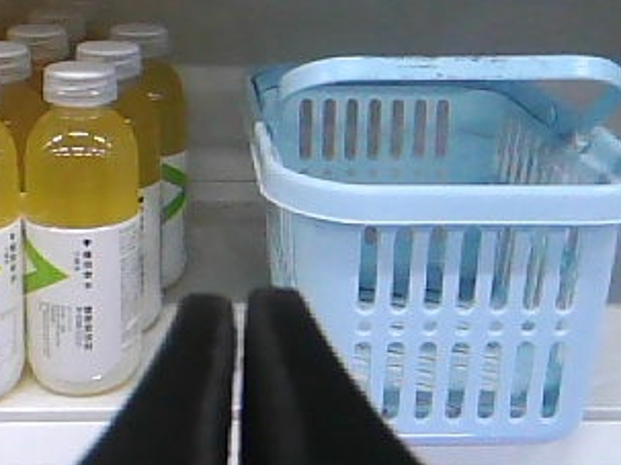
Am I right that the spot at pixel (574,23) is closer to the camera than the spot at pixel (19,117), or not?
Nope
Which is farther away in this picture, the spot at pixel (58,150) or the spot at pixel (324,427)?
The spot at pixel (58,150)
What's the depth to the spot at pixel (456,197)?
Around 476 millimeters
